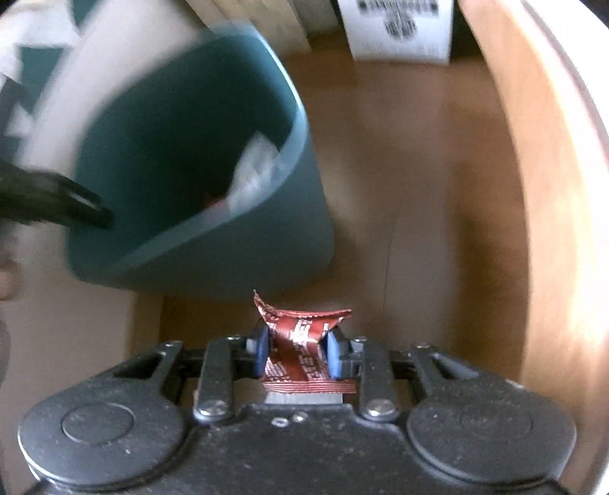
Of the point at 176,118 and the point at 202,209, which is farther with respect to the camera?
the point at 202,209

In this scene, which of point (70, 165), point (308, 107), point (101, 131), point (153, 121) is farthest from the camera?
point (308, 107)

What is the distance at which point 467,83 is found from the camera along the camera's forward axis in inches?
16.00

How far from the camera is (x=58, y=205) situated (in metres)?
0.14

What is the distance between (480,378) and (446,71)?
613 millimetres

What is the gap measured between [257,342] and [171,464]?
6.2 centimetres

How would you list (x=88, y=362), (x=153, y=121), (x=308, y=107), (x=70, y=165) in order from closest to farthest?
1. (x=153, y=121)
2. (x=70, y=165)
3. (x=88, y=362)
4. (x=308, y=107)

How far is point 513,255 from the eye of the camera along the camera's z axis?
1.132 ft

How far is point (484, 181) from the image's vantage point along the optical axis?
0.38 metres

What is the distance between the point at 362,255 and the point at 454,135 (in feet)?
0.90

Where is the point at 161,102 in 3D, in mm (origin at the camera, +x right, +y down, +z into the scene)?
(-139, -165, 237)

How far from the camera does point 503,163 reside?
0.37 metres

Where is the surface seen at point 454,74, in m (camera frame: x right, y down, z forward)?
(0.324, -0.380, 0.417)

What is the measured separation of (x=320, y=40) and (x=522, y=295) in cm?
67.7

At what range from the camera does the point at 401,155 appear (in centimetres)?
42.6

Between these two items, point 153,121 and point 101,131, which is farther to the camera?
point 153,121

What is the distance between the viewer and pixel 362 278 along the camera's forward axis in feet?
1.36

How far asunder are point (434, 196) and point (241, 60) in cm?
33.8

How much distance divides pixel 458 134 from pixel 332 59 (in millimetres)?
318

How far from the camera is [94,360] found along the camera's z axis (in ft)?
1.26

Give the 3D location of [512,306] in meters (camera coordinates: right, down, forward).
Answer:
(0.329, 0.069, 0.334)

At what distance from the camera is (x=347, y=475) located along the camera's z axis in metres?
0.04

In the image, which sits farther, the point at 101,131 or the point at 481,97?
the point at 481,97
